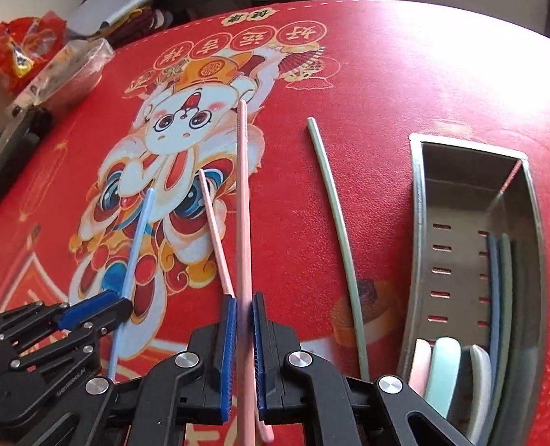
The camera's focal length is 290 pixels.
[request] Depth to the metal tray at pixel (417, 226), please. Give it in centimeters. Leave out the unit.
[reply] 14.3
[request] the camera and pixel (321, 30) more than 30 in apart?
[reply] No.
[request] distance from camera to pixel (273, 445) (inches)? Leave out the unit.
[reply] 5.5
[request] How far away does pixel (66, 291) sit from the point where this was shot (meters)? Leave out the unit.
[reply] 0.233
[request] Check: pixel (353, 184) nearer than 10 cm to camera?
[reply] No.
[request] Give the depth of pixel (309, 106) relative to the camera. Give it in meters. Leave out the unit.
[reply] 0.259
